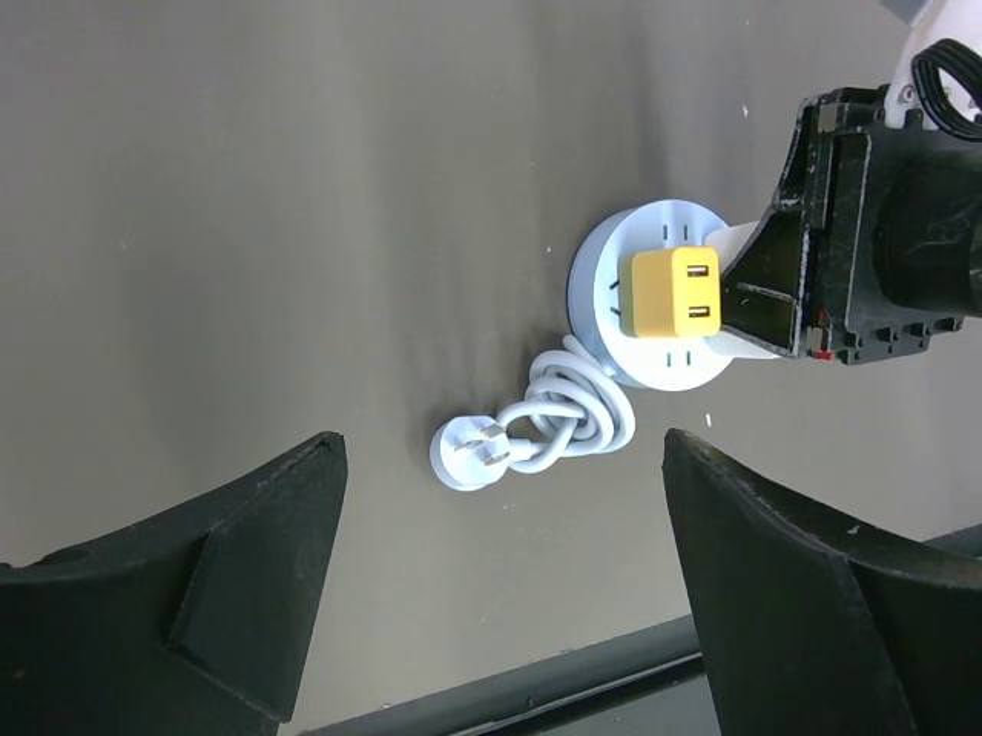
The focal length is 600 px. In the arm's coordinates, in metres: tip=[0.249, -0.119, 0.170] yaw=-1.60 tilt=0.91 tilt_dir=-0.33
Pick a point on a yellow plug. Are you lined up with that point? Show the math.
Yellow plug: at (669, 284)
Going straight down, the gripper lands at: (393, 404)
Gap right in the image ≈ 0.109 m
Gap up in the image ≈ 0.054 m
Image right, in the arm's axes = (cos(yaw), sin(yaw)) = (cos(-1.60), sin(-1.60)) = (-0.029, -1.000)
Image up, in the arm's axes = (-sin(yaw), cos(yaw)) = (1.000, -0.029)
Move = gap right * image right + gap up * image up = 0.109 * (-0.029, -1.000) + 0.054 * (1.000, -0.029) = (0.051, -0.111) m
New position = tip + move = (0.249, -0.119) + (0.051, -0.111) = (0.300, -0.230) m
Distance to move = sqrt(0.051^2 + (-0.111)^2) = 0.122 m
Lined up (within 0.02 m)? 0.122 >= 0.02, so no
